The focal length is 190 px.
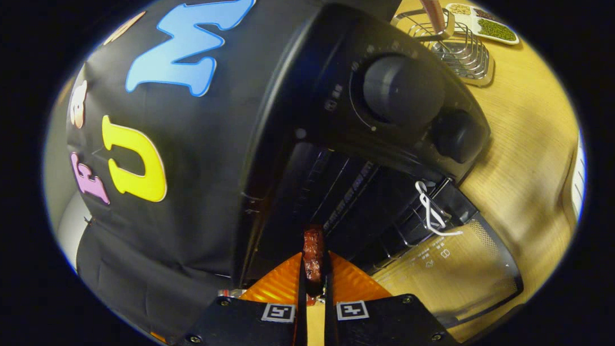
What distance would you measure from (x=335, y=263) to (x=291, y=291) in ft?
0.143

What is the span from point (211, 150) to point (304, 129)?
1.357 ft

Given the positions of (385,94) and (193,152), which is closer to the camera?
(385,94)

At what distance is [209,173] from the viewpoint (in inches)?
17.07

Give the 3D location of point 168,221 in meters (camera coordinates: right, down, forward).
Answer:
(-0.487, 0.187, 0.472)

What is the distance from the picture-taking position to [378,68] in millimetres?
54

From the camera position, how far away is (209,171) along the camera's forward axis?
1.416 feet

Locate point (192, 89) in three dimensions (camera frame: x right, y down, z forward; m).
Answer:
(-0.267, -0.222, 0.312)

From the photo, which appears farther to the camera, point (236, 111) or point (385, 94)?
point (236, 111)

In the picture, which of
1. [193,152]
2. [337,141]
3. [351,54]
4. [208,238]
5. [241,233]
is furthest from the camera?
[208,238]

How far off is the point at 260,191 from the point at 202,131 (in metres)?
0.391

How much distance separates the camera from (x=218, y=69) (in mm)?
299

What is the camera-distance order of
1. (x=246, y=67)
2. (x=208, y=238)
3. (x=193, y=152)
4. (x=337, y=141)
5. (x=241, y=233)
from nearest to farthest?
(x=337, y=141) → (x=241, y=233) → (x=246, y=67) → (x=193, y=152) → (x=208, y=238)

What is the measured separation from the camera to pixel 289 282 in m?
0.090

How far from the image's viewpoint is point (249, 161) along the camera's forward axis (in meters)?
0.074

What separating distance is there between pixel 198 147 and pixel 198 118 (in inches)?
3.38

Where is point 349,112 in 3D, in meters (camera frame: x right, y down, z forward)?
(0.017, -0.027, 0.067)

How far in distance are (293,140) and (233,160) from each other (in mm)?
399

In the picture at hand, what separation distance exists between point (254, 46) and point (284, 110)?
368mm

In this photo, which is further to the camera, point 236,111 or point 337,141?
point 236,111

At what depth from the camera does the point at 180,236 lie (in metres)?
0.501

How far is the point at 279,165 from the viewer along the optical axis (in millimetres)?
78

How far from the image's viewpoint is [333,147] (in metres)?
0.078
